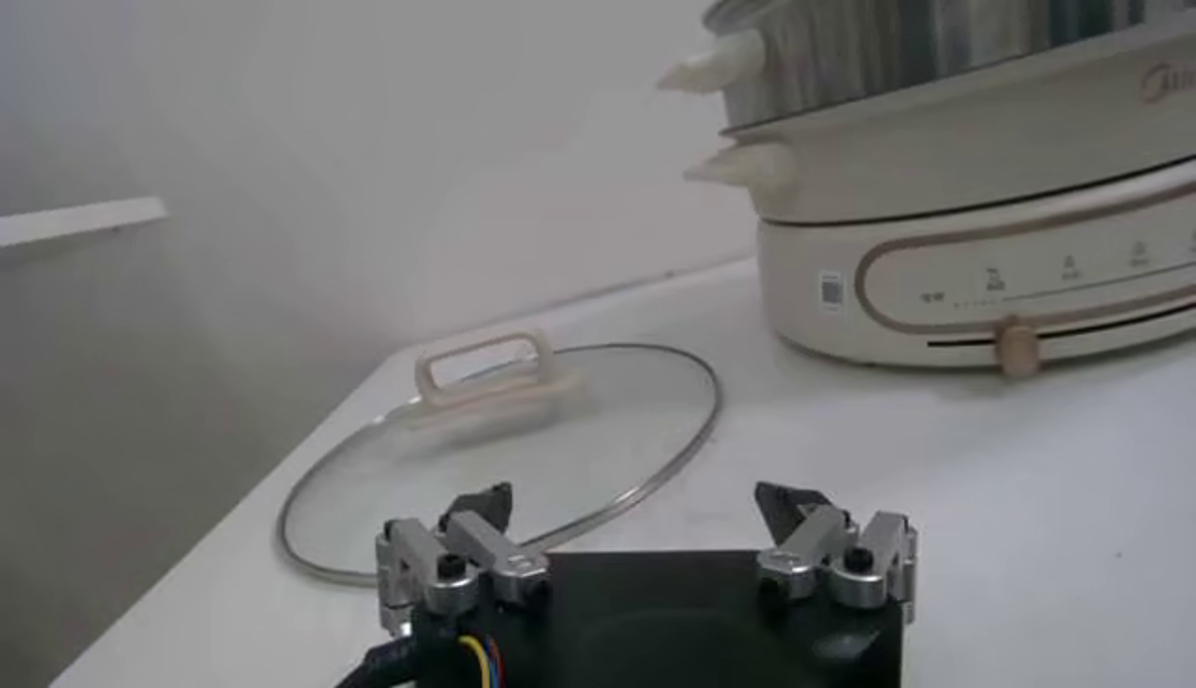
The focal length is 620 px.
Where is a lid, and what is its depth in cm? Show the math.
Location: (580, 423)
Edges: (293, 492), (720, 400)
Span in the image = sqrt((720 - 293)**2 + (492 - 400)**2) = 437 px
True span ~ 29.1 cm
Depth = focal length * true span / span in the image = 620 * 29.1 / 437 = 41.3 cm
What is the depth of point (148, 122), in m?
0.685
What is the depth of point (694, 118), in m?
0.680
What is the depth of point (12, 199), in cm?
71.2
